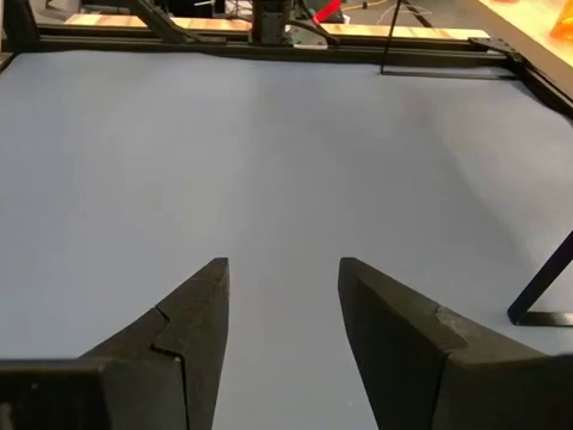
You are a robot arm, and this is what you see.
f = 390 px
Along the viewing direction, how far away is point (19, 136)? Point (19, 136) sits about 38.2 centimeters away.
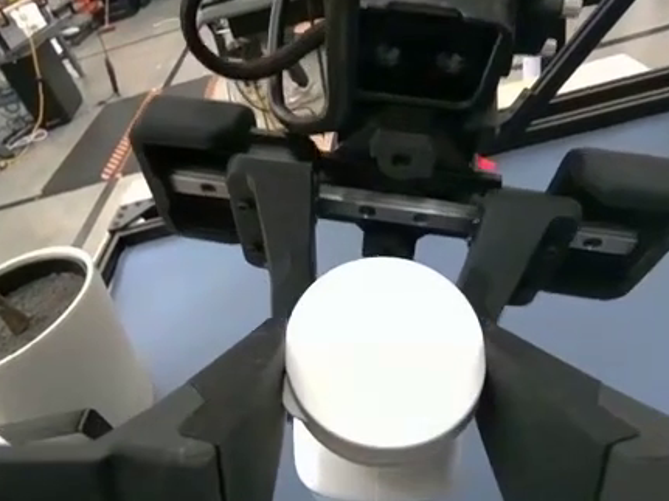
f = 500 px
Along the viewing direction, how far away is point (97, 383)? Point (97, 383) sits about 35.8 centimeters away.
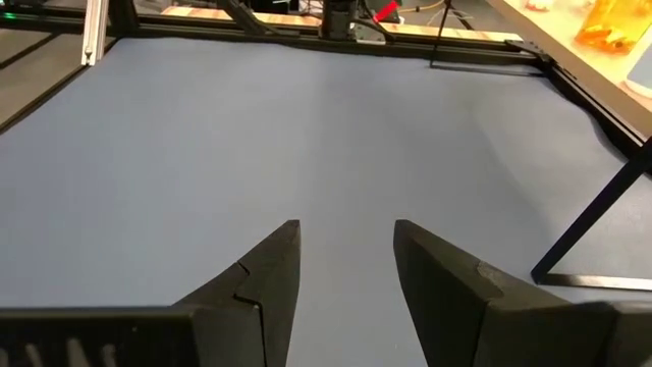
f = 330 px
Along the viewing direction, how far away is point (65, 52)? Point (65, 52) sits about 50.5 centimeters away.
